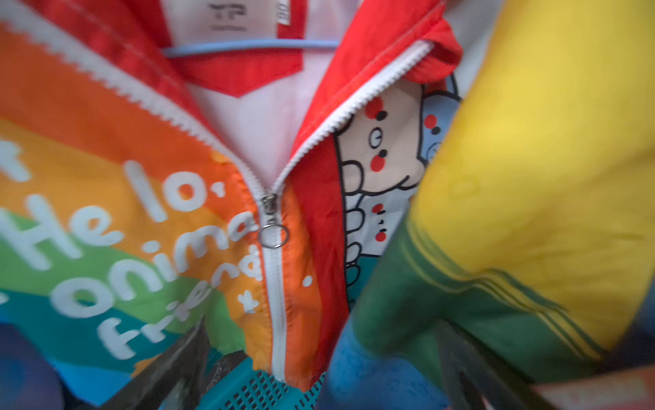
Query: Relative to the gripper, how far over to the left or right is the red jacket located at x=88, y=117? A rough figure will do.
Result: 9cm to the left
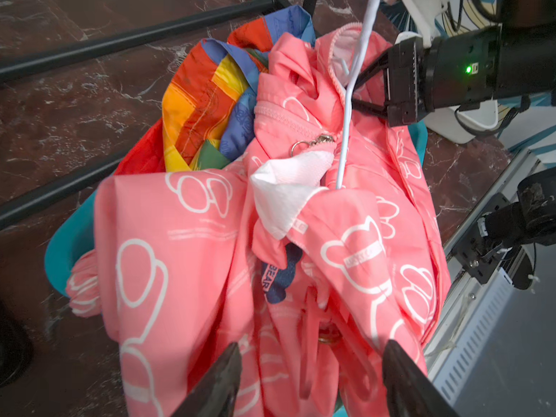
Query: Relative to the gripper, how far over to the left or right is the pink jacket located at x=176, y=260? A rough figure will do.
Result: 6cm to the left
